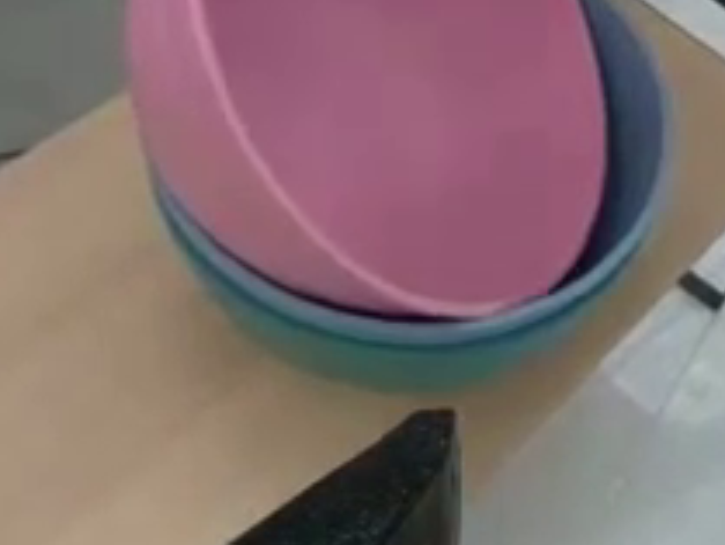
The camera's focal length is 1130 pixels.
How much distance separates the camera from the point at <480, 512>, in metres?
0.518 metres.
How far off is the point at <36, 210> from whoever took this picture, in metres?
0.390 metres.
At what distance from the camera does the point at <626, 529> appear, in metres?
0.512 metres.
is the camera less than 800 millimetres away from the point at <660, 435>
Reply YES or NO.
YES.
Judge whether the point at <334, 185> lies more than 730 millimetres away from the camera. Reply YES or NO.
NO.
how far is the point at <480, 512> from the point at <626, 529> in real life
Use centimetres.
6.8 centimetres.
